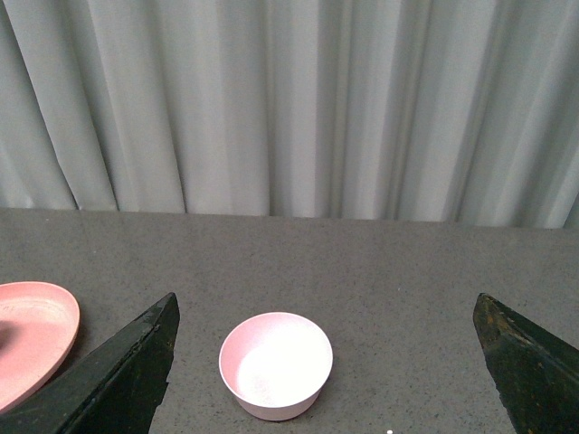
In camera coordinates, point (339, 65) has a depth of 0.615 m.
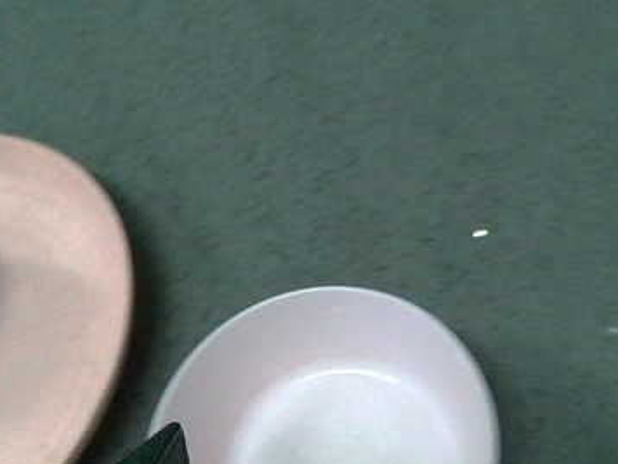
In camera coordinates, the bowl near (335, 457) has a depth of 0.267 m.
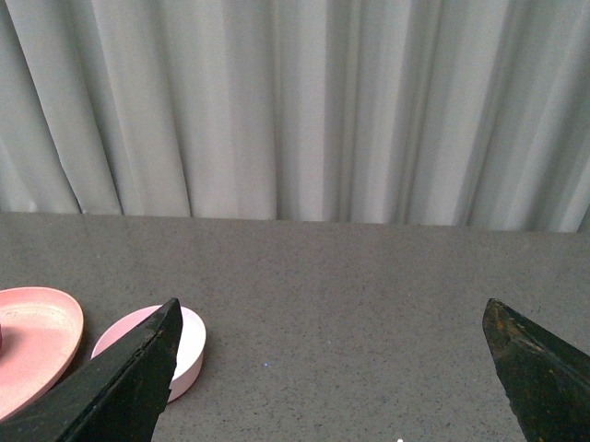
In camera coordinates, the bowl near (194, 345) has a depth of 0.428 m.
